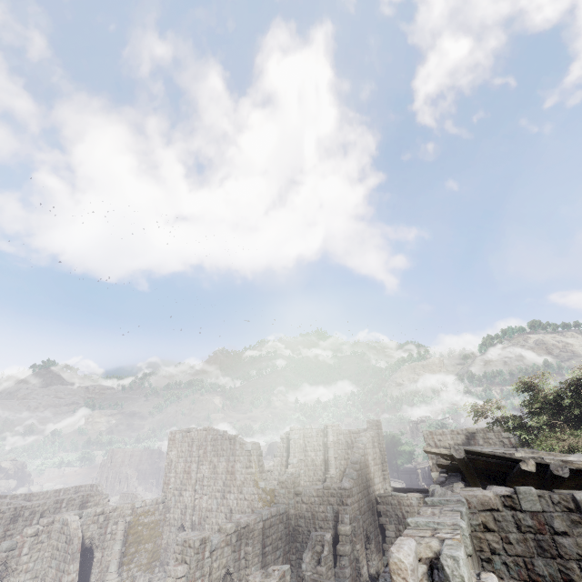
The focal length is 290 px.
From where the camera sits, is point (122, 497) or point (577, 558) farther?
point (122, 497)

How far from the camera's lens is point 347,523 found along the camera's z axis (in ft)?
65.1

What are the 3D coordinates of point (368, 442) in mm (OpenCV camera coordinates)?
(7285, 14187, 27266)

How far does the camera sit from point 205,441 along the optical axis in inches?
1147

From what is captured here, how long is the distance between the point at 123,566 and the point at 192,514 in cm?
597

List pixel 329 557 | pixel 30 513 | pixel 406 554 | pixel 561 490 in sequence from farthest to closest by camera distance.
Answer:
1. pixel 30 513
2. pixel 329 557
3. pixel 561 490
4. pixel 406 554

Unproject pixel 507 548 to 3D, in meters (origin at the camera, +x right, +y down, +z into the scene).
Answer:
(4.98, 5.92, 6.69)

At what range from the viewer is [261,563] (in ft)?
60.0

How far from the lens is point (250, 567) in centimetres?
1748

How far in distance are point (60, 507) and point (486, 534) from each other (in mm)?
32912

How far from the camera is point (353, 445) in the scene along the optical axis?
30938 mm

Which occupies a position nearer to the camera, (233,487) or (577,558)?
(577,558)

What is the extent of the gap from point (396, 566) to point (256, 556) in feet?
66.9

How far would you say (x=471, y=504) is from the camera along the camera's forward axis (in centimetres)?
721

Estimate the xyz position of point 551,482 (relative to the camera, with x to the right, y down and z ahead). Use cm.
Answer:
(695, 511, 776)

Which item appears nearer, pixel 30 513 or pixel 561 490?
pixel 561 490

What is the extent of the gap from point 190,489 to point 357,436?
1756 centimetres

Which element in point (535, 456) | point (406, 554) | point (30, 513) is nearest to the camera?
point (406, 554)

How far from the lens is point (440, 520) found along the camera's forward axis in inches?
173

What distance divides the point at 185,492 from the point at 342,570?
1727 cm

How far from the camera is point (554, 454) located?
12.9 meters

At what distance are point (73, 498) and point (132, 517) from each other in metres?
5.53

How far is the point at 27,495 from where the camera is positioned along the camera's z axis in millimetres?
30391
